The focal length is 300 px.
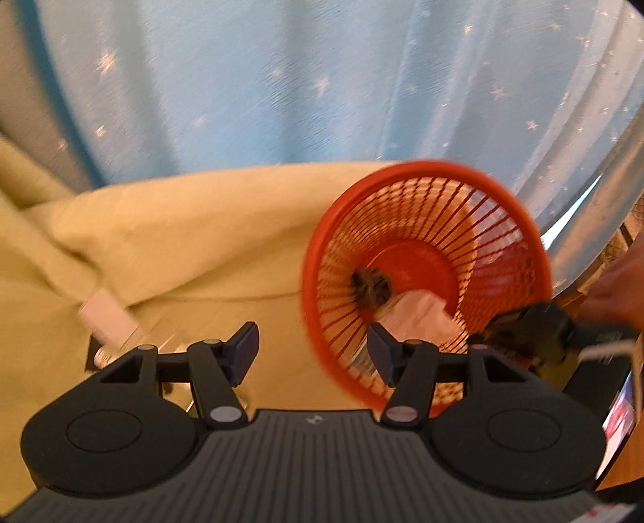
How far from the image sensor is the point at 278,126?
37.7 centimetres

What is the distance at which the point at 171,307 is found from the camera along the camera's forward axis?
367 millimetres

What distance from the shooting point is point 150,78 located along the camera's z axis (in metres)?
0.243

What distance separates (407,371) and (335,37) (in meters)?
0.383

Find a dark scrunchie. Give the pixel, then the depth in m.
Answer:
(372,284), 0.361 m

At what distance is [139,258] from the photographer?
285 mm

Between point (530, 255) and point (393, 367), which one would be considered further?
point (530, 255)

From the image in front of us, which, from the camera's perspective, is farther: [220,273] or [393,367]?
[220,273]

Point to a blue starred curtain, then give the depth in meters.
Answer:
[322, 81], 0.347 meters

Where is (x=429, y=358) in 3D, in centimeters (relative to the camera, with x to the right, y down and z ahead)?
(3.3, 2.8, 9.1)

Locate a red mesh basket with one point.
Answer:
(519,225)

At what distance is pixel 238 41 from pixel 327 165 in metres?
0.176

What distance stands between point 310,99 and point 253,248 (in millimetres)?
216

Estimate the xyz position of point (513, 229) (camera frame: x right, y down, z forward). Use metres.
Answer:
(0.166, -0.035, 0.231)

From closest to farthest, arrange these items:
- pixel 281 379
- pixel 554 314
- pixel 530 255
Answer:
pixel 554 314 → pixel 530 255 → pixel 281 379

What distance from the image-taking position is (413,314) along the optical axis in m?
0.342

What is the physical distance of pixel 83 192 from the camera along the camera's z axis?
0.314m

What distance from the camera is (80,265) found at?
0.263m

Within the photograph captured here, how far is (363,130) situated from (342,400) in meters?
0.385

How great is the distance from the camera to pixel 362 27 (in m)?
0.292
